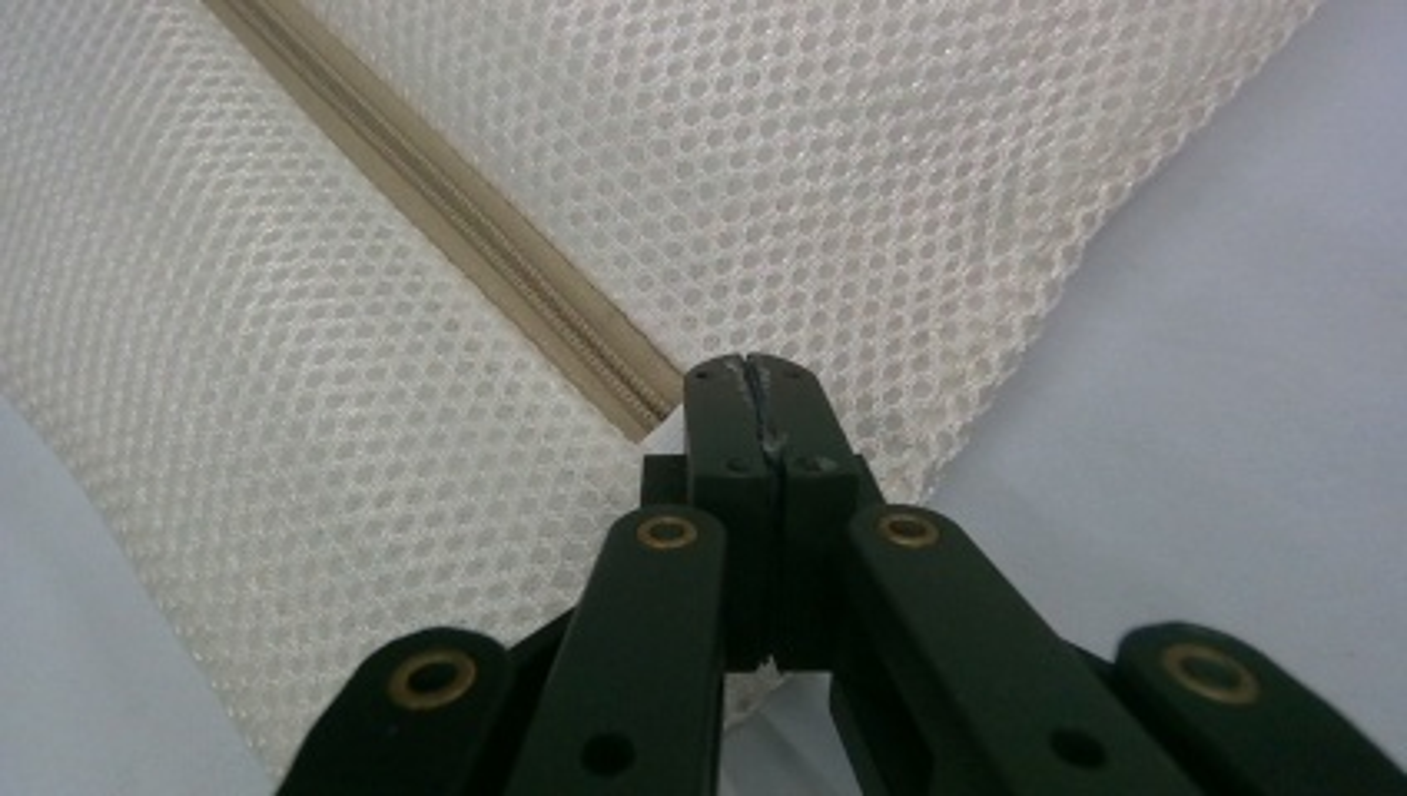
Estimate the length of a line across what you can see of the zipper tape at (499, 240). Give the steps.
Real size ≈ 1.4 cm
Edges: (416, 227), (477, 166)
Apparent size = √((477 − 416)² + (227 − 166)²) = 86 px
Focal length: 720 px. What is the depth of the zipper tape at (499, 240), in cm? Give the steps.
Depth = focal length × real size ÷ apparent size = 720 × 1.4 ÷ 86 = 11.7 cm
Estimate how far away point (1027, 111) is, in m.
0.103
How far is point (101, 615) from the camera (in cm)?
11.6
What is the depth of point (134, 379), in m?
0.104
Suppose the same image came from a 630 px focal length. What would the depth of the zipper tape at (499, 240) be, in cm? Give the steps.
Depth = focal length × real size ÷ apparent size = 630 × 1.4 ÷ 86 = 10.3 cm
